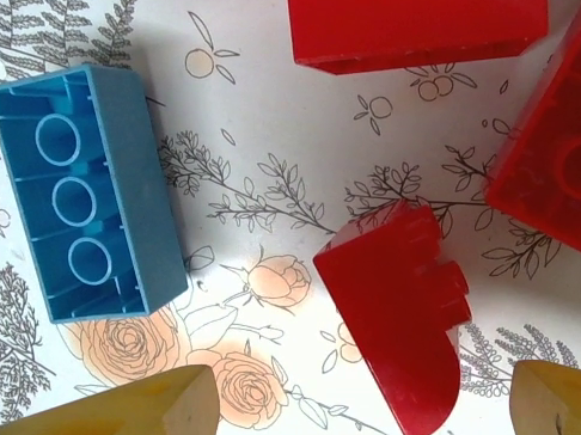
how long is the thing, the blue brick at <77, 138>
6.2 cm

